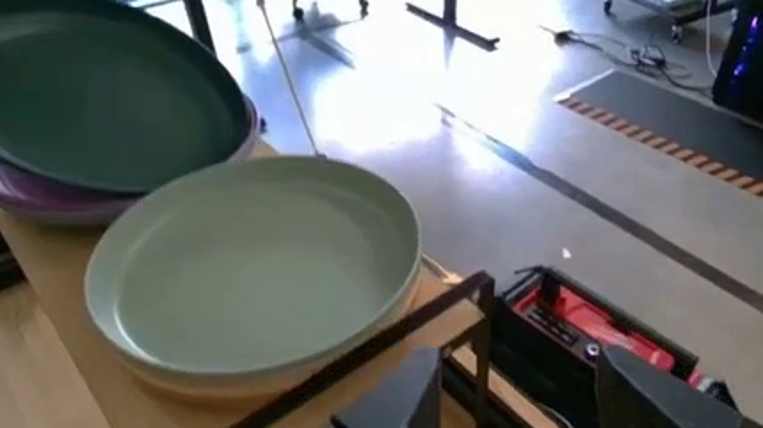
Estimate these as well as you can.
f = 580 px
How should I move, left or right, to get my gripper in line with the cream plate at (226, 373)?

left

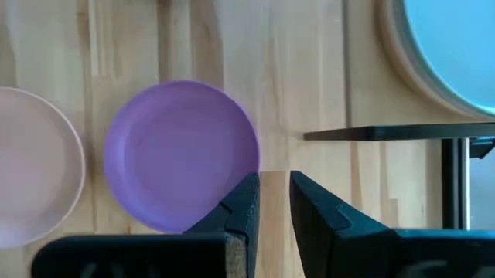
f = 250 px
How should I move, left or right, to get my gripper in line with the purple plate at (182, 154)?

left

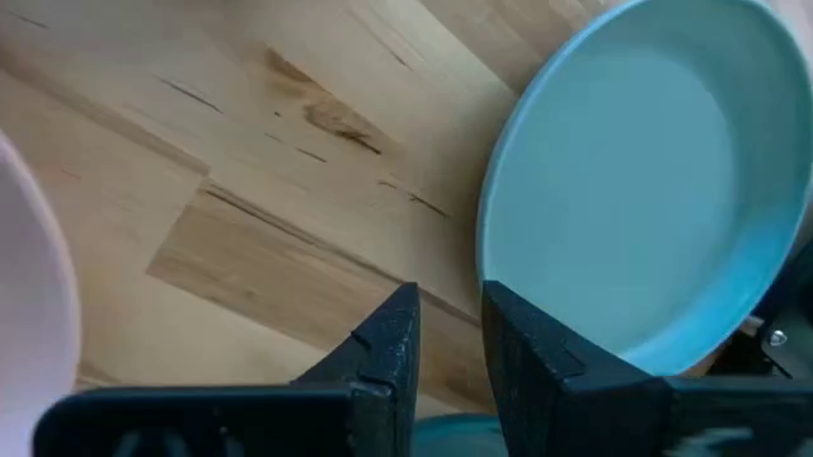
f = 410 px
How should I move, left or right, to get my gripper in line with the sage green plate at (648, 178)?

right

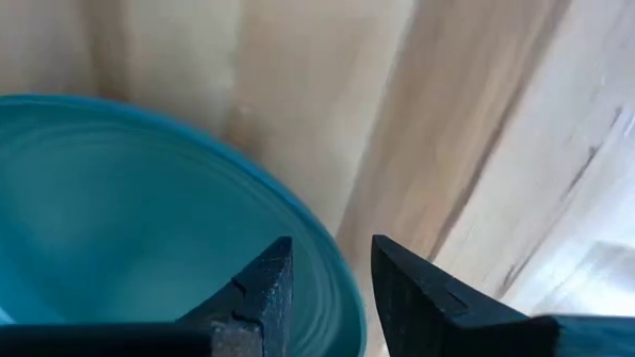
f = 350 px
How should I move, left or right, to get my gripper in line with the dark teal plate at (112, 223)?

left

